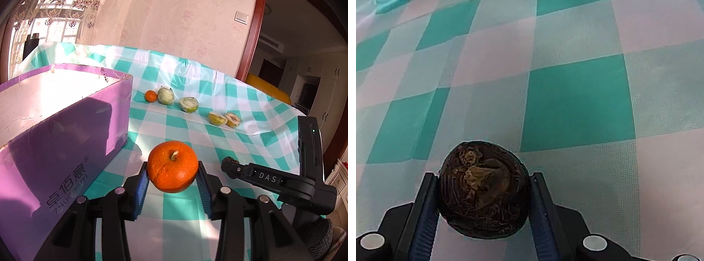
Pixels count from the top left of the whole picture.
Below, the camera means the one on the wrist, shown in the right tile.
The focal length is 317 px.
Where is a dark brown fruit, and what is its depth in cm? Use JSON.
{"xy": [485, 196], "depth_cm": 10.7}
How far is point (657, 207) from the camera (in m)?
0.106
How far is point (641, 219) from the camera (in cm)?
10.6
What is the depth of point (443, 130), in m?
0.190
